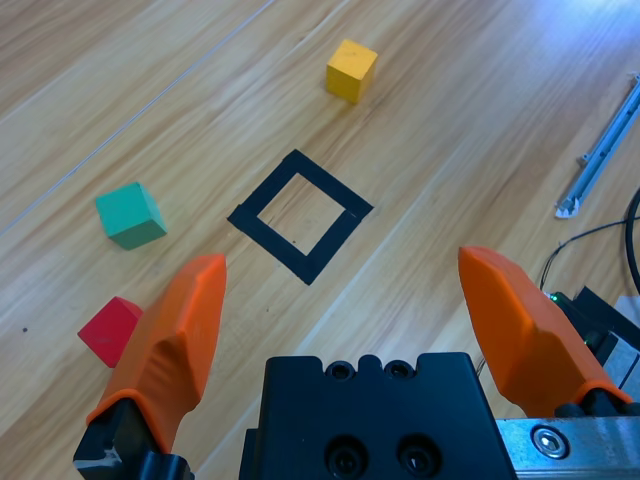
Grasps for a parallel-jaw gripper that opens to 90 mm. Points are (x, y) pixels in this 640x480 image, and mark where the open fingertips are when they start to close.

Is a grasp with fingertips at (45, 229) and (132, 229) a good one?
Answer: No

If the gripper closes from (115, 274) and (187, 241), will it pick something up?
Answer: No

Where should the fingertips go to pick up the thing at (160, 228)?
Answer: [[95, 219], [181, 224]]

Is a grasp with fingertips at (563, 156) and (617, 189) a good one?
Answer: Yes

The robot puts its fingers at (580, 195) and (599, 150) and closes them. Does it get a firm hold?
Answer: No

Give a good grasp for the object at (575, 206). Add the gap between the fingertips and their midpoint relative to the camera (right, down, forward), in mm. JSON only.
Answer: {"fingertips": [[569, 168], [600, 190]], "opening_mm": 38, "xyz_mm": [276, -66, 404]}

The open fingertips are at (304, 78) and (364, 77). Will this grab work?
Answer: No

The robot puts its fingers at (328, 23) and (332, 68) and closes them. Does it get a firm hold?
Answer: No

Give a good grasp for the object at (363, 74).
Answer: [[313, 68], [387, 92]]

